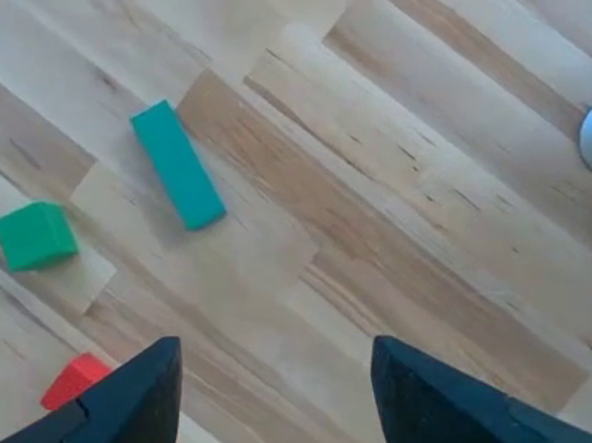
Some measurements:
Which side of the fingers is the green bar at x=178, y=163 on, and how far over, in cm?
4.4 left
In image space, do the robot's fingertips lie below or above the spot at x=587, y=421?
above
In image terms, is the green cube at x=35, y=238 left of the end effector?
yes
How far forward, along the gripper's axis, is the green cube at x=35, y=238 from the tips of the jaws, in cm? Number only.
15.8
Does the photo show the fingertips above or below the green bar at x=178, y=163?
below
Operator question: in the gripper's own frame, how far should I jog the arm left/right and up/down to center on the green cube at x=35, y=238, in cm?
12.0 left, 2.0 down
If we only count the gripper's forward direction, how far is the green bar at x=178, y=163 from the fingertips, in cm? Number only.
18.7
